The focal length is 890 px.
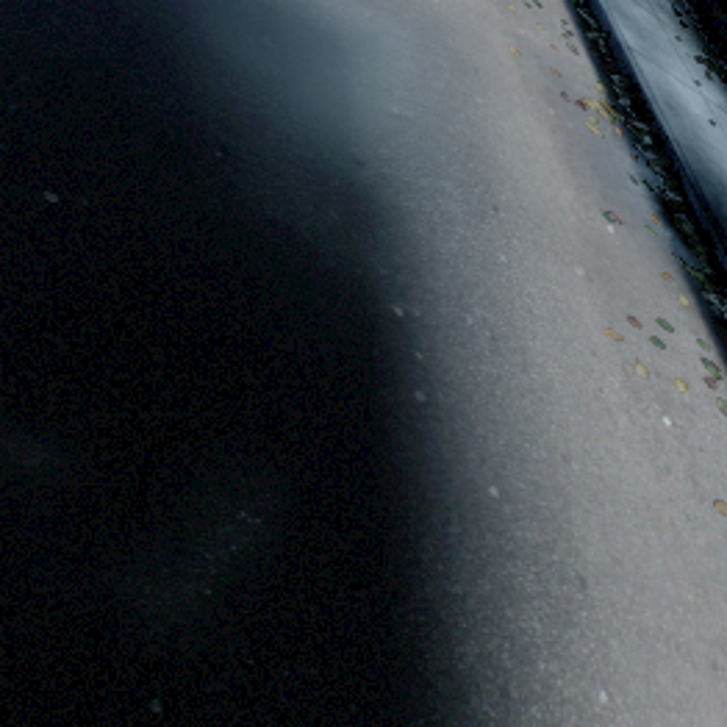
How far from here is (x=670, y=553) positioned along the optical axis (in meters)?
4.70

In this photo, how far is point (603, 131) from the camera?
8015 mm

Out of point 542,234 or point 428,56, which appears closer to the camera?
point 542,234

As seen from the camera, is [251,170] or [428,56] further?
[428,56]

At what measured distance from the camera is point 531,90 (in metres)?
7.61

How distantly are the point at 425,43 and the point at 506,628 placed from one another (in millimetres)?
4837

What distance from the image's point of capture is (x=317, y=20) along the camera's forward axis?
6.12 meters

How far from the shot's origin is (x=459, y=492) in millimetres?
4125

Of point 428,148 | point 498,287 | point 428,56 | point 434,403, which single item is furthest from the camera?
point 428,56

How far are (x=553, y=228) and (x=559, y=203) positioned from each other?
40 cm

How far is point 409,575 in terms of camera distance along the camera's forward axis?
370 cm

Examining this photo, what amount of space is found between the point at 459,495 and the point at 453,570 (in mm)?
387

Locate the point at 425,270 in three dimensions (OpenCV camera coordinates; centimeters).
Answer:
(38, -55, 502)

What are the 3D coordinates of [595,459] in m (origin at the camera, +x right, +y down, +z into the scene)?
(1.30, 0.51, 4.83)

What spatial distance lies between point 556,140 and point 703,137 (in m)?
2.89

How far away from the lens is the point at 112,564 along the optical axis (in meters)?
3.11

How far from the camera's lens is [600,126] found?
806 centimetres

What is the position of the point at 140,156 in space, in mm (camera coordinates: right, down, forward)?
(-1007, -995, 4310)

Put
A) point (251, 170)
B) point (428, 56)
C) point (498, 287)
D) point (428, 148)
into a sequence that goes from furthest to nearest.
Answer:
point (428, 56) → point (428, 148) → point (498, 287) → point (251, 170)

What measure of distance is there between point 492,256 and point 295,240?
149 centimetres

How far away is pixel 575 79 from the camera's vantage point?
27.8 feet

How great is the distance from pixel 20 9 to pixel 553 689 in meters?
3.97

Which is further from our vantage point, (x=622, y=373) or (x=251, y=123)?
(x=622, y=373)
